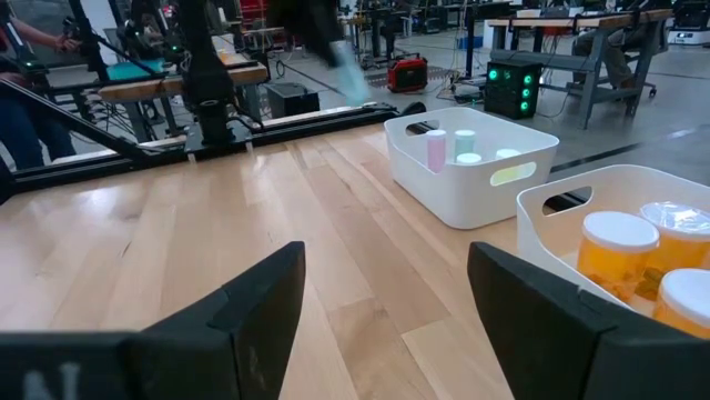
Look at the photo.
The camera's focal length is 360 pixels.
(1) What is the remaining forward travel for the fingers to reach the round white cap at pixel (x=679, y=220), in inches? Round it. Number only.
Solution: 6
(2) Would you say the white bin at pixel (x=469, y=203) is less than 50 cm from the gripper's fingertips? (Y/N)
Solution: Y
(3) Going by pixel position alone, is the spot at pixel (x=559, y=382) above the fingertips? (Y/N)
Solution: N
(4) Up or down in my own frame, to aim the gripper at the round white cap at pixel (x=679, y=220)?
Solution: down
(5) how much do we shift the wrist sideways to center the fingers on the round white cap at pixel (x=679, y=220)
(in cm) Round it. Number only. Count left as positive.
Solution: -23
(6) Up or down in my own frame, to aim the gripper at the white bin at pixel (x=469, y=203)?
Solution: down
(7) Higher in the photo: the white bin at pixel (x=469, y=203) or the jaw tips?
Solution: the white bin at pixel (x=469, y=203)
